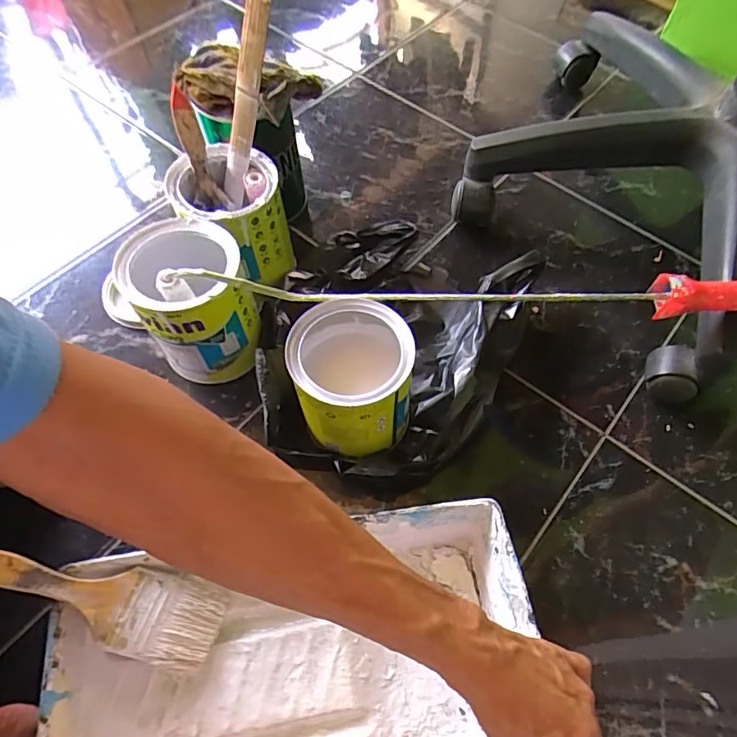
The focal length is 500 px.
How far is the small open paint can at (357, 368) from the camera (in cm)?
45.6
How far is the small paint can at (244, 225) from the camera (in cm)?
53.7
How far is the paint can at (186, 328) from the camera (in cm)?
48.7
